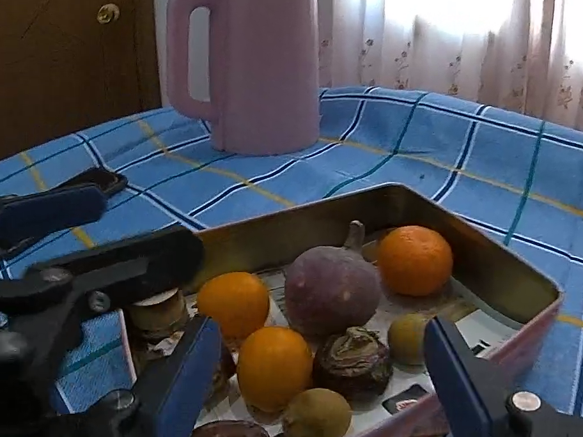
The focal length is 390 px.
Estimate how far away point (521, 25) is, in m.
1.126
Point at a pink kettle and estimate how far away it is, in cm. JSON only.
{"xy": [245, 60], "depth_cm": 40.0}
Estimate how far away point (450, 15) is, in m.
1.108
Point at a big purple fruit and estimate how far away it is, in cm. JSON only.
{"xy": [331, 291], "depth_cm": 18.5}
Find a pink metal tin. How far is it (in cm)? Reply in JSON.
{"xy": [545, 291], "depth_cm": 18.0}
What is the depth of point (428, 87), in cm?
120.4
